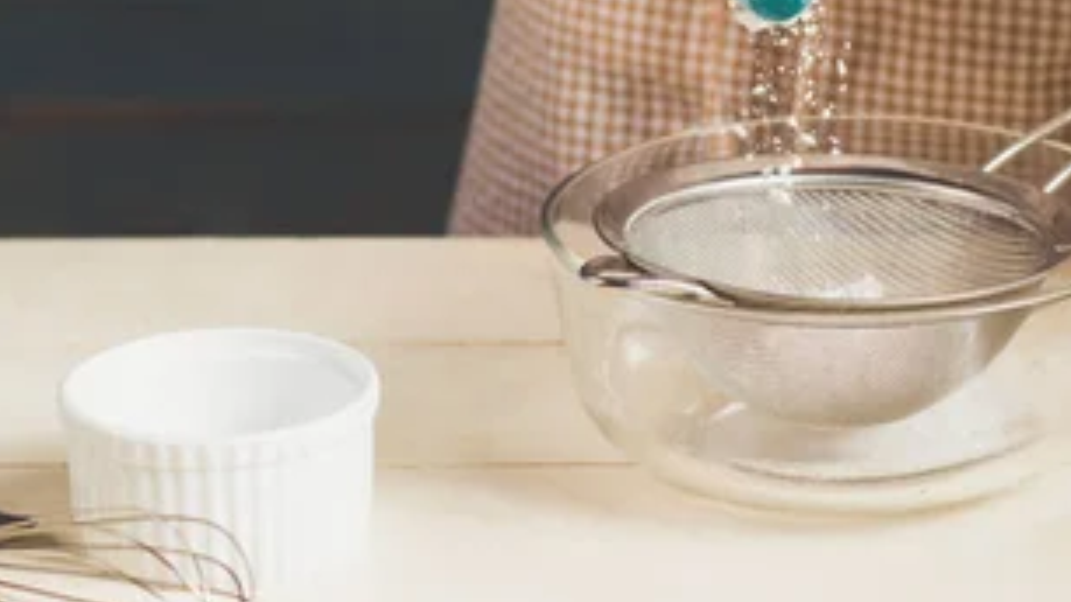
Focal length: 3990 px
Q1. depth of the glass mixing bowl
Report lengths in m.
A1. Close to 1.24 m.

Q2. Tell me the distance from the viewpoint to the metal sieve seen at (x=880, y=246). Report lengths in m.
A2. It's 1.34 m away.

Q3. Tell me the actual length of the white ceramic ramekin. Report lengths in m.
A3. Approximately 0.10 m.

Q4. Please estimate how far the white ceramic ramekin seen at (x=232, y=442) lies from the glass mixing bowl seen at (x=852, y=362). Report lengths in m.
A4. They're about 0.19 m apart.

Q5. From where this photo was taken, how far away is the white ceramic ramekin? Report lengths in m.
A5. Its depth is about 1.21 m.

